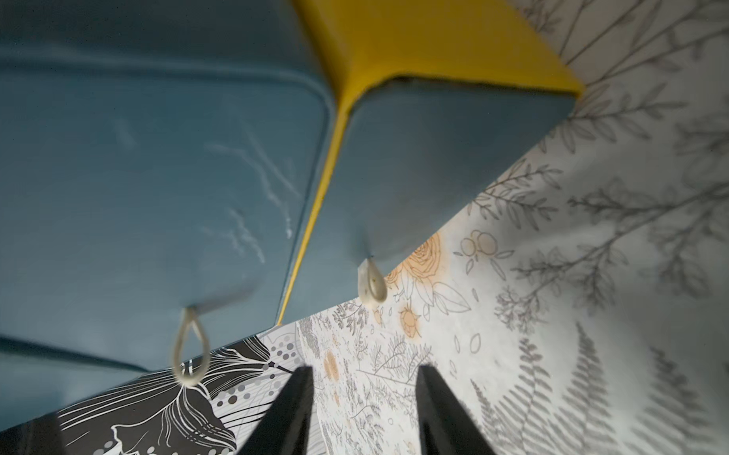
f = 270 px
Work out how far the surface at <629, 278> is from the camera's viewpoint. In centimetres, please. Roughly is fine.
8 cm
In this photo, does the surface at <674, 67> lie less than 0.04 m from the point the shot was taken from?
nope
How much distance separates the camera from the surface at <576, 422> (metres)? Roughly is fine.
0.10 m
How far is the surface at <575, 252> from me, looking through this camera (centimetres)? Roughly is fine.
9 cm
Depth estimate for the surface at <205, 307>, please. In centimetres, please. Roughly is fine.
10 cm
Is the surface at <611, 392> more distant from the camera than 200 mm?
nope
